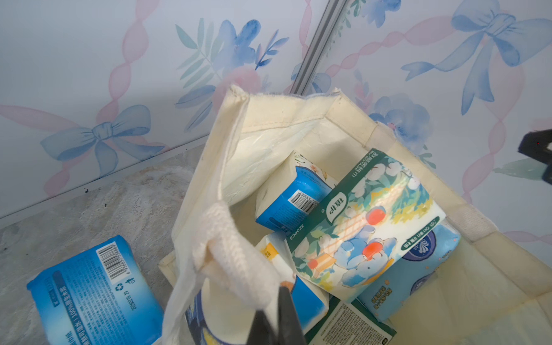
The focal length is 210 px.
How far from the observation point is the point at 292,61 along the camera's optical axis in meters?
0.559

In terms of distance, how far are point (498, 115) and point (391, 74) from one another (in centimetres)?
21.0

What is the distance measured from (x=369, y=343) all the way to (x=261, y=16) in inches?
19.79

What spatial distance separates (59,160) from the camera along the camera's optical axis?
0.303m

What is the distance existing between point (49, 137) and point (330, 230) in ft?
1.231

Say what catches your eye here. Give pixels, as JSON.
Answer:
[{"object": "rope handle", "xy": [231, 261]}]

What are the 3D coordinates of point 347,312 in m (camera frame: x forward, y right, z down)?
(0.240, 0.084, 0.154)

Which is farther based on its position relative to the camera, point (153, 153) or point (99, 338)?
point (153, 153)

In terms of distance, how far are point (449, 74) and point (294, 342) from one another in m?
0.546

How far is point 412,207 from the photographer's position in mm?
187

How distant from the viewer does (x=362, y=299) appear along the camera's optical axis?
24.7cm

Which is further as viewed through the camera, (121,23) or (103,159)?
(103,159)

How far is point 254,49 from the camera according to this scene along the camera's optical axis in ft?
1.426

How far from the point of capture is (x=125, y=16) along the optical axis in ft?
0.827

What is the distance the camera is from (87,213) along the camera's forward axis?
1.056 feet

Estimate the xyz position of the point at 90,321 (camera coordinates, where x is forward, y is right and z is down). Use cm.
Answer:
(21.3, -19.4, 14.6)

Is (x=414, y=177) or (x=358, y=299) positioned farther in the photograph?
(x=358, y=299)

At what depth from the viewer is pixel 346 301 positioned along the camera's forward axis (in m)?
0.219
